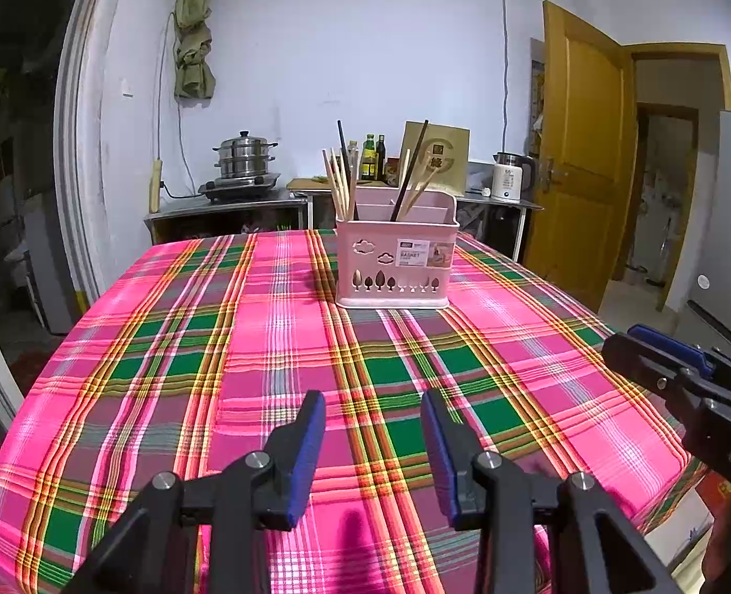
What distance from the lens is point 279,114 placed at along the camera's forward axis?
1462 mm

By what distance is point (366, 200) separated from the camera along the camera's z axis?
0.429 m

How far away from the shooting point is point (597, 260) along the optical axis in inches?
65.61

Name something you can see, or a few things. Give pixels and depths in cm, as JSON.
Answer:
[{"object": "wooden door", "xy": [579, 161], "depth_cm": 135.4}, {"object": "steamer pot", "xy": [244, 158], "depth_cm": 125.9}, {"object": "plaid tablecloth", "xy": [271, 353], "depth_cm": 30.6}, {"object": "brown box", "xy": [436, 158], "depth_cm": 124.0}, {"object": "steel counter", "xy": [230, 207], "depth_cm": 118.0}, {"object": "kettle", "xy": [511, 177], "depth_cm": 129.0}]

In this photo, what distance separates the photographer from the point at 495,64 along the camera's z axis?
141.5cm

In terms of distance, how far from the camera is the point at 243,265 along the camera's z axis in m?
0.522

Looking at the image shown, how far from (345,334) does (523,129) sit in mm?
1933

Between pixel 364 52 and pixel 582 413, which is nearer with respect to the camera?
pixel 582 413

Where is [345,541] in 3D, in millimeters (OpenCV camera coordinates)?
(-12, 139, 144)

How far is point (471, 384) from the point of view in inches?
10.81

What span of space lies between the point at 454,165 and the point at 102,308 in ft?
4.321

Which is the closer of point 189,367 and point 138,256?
point 189,367

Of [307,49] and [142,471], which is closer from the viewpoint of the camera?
[142,471]

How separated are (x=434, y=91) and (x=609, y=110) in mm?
1064

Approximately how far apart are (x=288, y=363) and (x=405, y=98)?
1684 mm

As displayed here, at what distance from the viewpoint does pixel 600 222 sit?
1545 millimetres

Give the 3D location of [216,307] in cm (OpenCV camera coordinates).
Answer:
(-19.2, 1.2, 38.4)

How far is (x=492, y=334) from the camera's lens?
1.148ft
